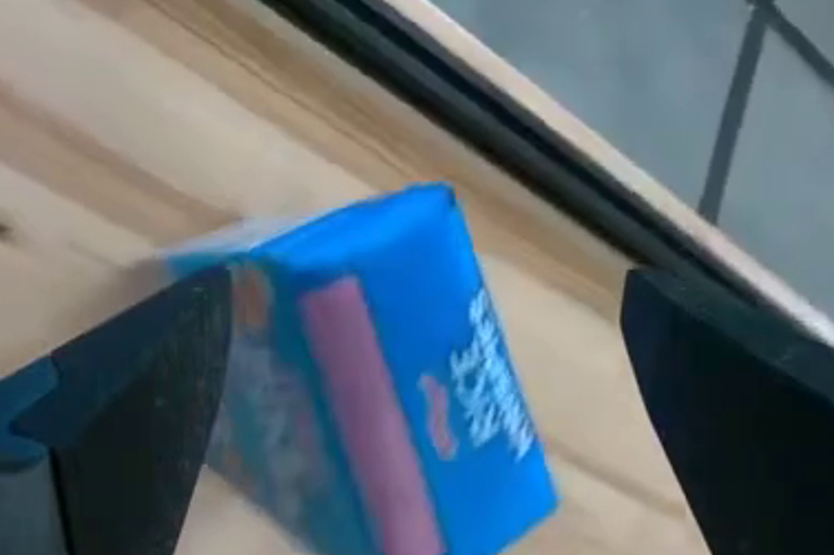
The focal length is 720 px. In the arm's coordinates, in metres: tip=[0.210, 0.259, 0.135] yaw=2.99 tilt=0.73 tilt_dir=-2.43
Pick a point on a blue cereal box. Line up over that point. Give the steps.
Blue cereal box: at (374, 441)
Spot straight below the gripper: (375, 305)
Offset right in the image ≈ 0.002 m
Offset up in the image ≈ -0.024 m
Image right, in the arm's axes = (cos(yaw), sin(yaw)) = (cos(2.99), sin(2.99)) = (-0.989, 0.151)
Image up, in the arm's axes = (-sin(yaw), cos(yaw)) = (-0.151, -0.989)
Move = offset right × image right + offset up × image up = 0.002 × (-0.989, 0.151) + (-0.024) × (-0.151, -0.989) = (0.002, 0.024) m
New position = tip + move = (0.210, 0.259) + (0.002, 0.024) = (0.212, 0.283) m
Distance to move = √(0.002² + 0.024²) = 0.024 m
Lined up to begin with (within 0.02 m)? 0.024 ≥ 0.02, so no
